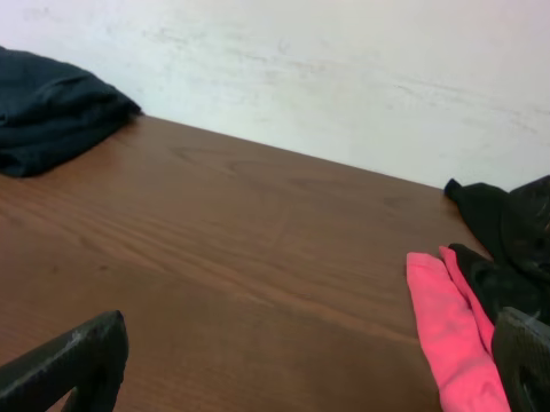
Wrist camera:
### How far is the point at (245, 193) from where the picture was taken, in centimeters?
49.6

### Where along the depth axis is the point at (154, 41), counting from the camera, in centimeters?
63.0

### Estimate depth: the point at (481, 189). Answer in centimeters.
54.1

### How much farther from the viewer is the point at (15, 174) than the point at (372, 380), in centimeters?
18.7

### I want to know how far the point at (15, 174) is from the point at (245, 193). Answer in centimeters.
27.1

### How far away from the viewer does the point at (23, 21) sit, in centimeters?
69.7

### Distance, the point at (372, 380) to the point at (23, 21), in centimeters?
81.4

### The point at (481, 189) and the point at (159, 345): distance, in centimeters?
49.2

